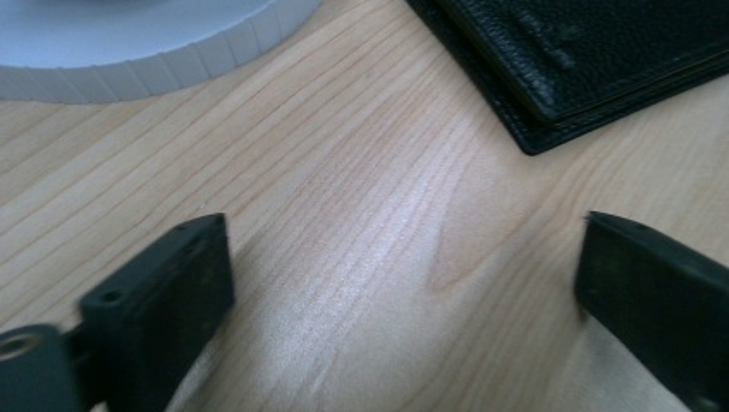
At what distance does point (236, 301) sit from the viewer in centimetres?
9.6

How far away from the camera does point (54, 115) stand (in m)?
0.12

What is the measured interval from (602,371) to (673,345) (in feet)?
0.10

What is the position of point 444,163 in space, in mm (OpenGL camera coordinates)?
(25, 13, -115)

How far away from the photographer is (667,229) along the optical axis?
105mm

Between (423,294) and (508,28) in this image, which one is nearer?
(423,294)

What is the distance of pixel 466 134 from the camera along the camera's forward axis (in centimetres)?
12.0

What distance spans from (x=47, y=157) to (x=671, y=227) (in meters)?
0.19

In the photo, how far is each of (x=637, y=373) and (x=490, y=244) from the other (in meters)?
0.04

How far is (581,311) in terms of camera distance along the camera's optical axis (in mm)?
95

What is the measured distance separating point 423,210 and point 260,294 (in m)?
0.05

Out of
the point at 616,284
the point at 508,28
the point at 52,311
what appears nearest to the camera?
the point at 616,284

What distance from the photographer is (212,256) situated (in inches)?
3.01

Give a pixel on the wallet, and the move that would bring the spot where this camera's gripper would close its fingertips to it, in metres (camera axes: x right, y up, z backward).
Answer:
(592, 52), offset (0.062, 0.056, -0.003)

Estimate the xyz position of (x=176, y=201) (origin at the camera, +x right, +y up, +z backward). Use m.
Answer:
(-0.055, 0.001, -0.109)

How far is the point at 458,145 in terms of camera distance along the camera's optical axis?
118 millimetres

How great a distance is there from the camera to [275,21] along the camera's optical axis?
0.13 m

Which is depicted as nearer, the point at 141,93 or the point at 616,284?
the point at 616,284
